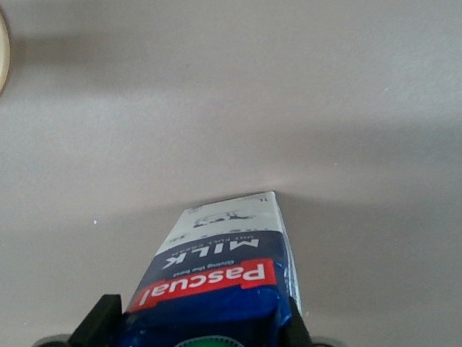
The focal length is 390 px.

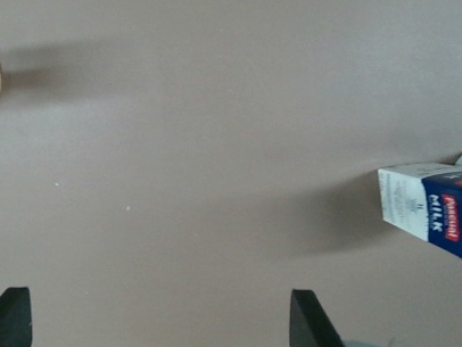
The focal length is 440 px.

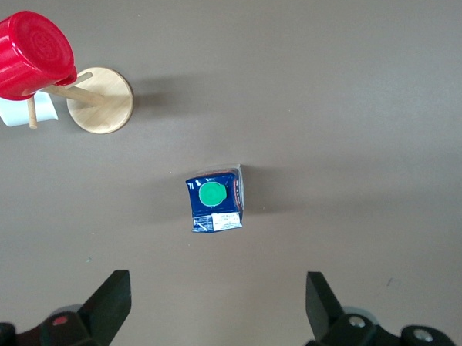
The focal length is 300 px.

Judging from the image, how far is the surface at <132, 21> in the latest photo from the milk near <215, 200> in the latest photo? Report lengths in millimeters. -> 401 millimeters.
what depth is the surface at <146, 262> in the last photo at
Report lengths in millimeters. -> 617 millimeters.
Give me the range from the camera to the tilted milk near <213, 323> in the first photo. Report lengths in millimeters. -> 122 millimeters.
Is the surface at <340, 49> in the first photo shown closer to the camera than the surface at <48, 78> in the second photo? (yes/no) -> Yes.
